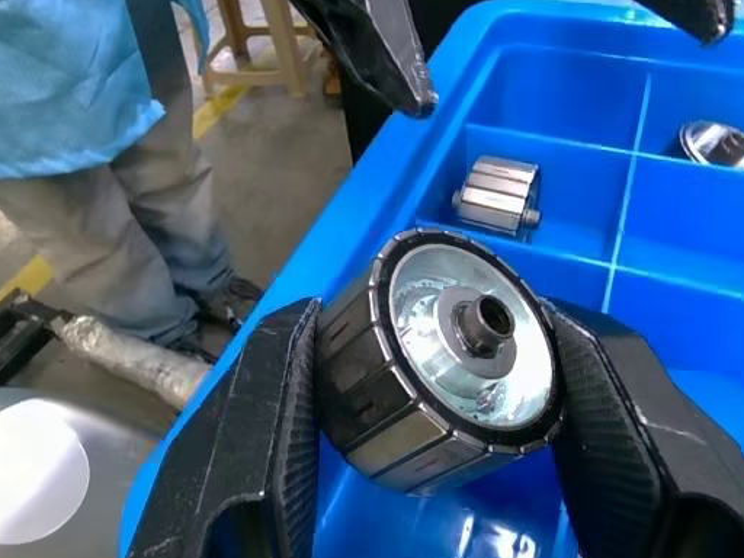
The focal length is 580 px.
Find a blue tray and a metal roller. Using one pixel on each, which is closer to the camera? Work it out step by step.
Blue tray: at (709, 257), depth ≈ 17.5 cm
Metal roller: at (438, 384), depth ≈ 7.6 cm
Comparison: 7.6 < 17.5
Closer to the camera: metal roller
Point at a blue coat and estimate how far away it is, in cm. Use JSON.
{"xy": [28, 83], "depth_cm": 52.2}
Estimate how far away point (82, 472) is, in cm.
28.0
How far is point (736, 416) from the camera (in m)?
0.145
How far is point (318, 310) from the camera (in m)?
0.095
